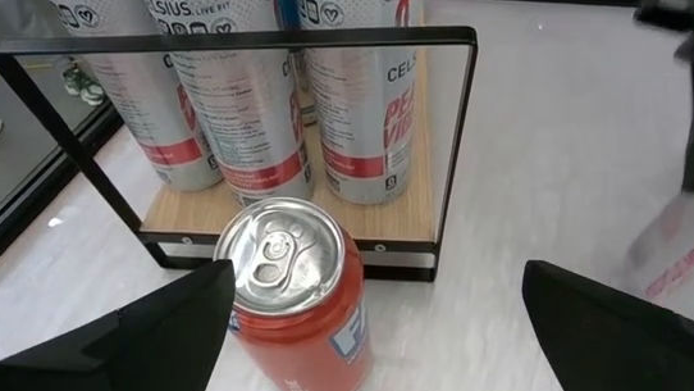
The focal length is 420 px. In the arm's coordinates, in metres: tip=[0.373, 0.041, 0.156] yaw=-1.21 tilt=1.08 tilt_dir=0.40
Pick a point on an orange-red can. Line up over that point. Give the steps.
Orange-red can: pixel (296, 295)
Going straight down, the gripper lands: below the image
Gap right in the image ≈ -0.027 m
Gap up in the image ≈ 0.018 m
Image right, in the arm's axes = (cos(yaw), sin(yaw)) = (cos(-1.21), sin(-1.21)) = (0.353, -0.936)
Image up, in the arm's axes = (-sin(yaw), cos(yaw)) = (0.936, 0.353)
Move = gap right × image right + gap up × image up = -0.027 × (0.353, -0.936) + 0.018 × (0.936, 0.353) = (0.007, 0.032) m
New position = tip + move = (0.373, 0.041) + (0.007, 0.032) = (0.380, 0.073) m
Distance to move = √(0.007² + 0.032²) = 0.033 m
Lined up to begin with (within 0.02 m)? 0.033 ≥ 0.02, so no
